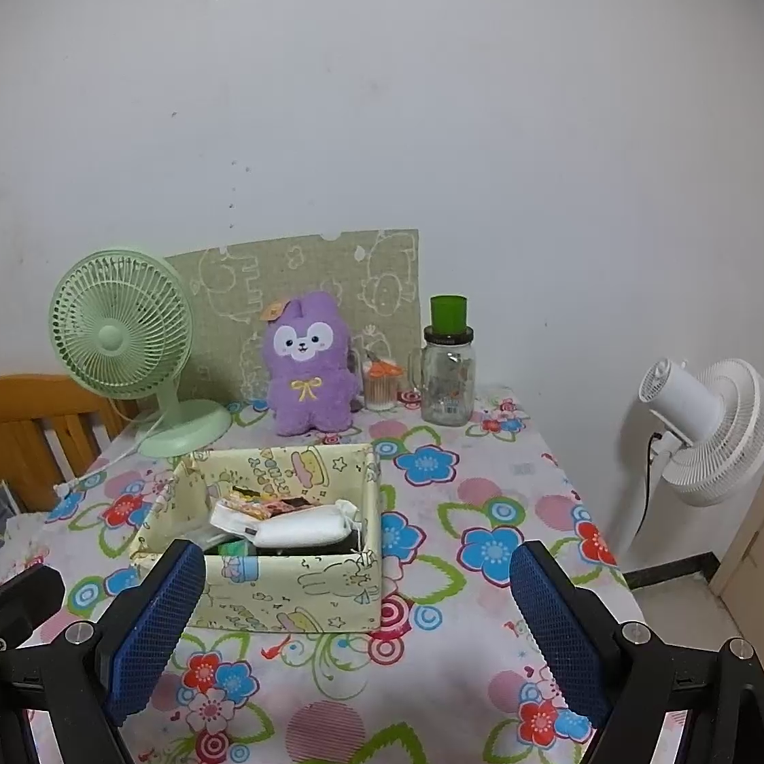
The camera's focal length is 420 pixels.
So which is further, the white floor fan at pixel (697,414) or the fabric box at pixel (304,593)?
My answer is the white floor fan.

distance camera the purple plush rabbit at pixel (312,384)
60.5 centimeters from the camera.

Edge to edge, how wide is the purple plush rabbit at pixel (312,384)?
I'd put it at 12.3 centimeters.

